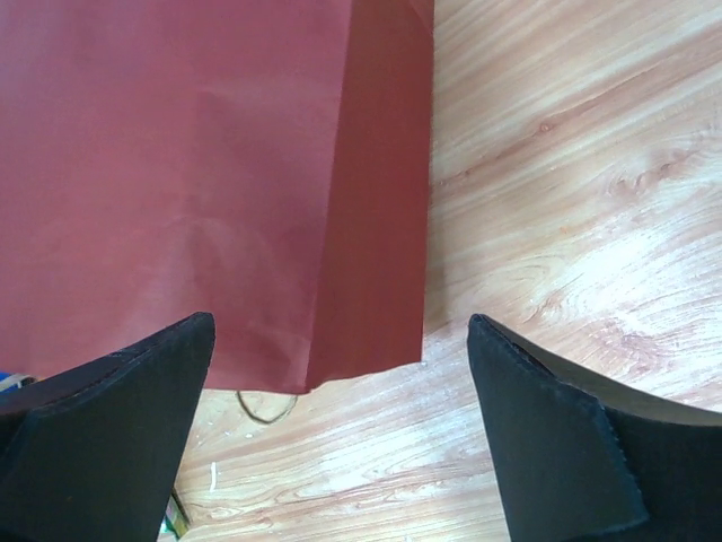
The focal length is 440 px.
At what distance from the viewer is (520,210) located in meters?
0.286

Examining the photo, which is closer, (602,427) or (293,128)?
(602,427)

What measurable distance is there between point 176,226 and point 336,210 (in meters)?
0.079

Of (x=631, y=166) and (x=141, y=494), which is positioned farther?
(x=631, y=166)

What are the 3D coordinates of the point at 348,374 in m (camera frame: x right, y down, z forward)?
(-0.005, 0.054, 0.222)

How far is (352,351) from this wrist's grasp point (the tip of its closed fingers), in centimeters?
7.8

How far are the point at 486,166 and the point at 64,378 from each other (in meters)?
0.266

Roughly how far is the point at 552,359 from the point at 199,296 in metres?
0.162

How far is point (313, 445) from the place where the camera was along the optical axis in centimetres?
37.6

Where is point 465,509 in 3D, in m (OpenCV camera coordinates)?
(0.080, 0.180, 0.324)

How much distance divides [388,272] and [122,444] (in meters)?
0.173

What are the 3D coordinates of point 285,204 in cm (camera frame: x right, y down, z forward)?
(-3.3, -2.9, 20.4)

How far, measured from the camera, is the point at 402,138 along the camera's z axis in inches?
9.93

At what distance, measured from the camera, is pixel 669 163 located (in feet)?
0.819

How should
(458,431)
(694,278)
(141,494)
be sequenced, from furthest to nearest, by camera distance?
(458,431) → (694,278) → (141,494)

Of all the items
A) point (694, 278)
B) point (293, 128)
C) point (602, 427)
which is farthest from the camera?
point (694, 278)

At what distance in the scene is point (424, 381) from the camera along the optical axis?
32.7 cm

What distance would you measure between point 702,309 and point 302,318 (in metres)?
0.230

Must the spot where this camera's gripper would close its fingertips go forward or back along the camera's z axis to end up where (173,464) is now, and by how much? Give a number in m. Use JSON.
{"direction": "back", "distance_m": 0.032}

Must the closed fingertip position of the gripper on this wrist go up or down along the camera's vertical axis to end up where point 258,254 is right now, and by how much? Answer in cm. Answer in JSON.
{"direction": "up", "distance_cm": 2.6}

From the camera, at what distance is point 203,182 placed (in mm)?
212

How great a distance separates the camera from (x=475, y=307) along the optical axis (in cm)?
30.5

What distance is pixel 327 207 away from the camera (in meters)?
0.200

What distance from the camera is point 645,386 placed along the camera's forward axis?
0.876 ft

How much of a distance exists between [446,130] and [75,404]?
0.276 meters

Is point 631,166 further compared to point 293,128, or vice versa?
point 631,166

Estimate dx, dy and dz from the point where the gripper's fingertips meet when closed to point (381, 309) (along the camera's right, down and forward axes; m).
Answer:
(0.020, 0.004, 0.095)
